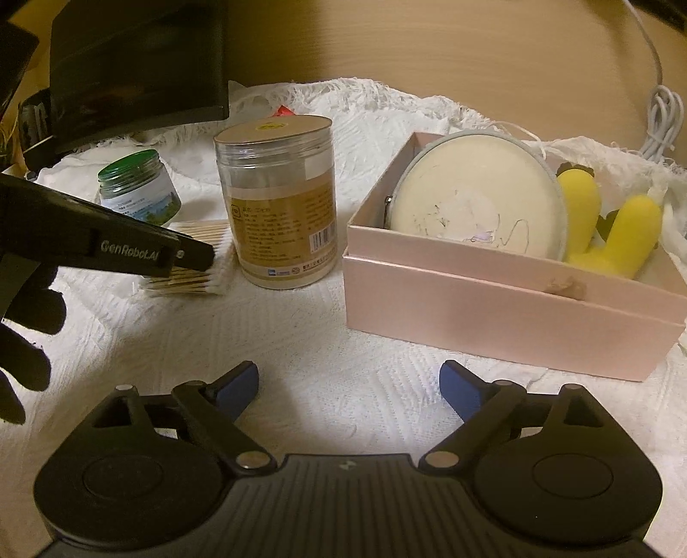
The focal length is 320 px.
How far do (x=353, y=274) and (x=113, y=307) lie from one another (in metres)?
0.190

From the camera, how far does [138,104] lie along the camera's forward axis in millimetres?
345

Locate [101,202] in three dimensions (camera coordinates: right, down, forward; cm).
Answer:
(-23.3, -8.9, 22.1)

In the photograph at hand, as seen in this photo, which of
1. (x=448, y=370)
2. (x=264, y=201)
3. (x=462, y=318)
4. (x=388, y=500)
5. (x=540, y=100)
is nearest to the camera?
(x=388, y=500)

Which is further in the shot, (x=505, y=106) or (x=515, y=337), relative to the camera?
(x=505, y=106)

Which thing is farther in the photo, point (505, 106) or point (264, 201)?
point (505, 106)

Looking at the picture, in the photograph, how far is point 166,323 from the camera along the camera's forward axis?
7.22 inches

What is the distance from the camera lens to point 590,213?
13.7 centimetres

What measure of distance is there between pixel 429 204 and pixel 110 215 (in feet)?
0.592

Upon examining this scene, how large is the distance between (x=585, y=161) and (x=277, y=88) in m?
0.386

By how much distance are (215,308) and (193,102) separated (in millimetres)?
298

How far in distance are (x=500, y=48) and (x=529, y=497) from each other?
0.403 metres

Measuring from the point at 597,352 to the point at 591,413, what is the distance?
0.286 feet

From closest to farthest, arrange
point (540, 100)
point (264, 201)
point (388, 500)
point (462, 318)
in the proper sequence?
1. point (388, 500)
2. point (462, 318)
3. point (264, 201)
4. point (540, 100)

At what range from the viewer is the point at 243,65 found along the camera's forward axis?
1.267 feet

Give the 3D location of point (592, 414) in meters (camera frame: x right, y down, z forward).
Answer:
(0.065, 0.032, 0.065)

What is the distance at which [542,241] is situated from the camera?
131mm

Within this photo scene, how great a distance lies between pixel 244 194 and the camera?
16.7 centimetres

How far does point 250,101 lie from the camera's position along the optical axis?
1.191ft

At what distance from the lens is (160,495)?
43 mm

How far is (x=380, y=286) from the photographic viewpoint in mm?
148

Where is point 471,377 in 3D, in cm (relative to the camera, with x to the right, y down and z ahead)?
(4.2, 2.8, 10.6)

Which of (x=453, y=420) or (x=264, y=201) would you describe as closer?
(x=453, y=420)
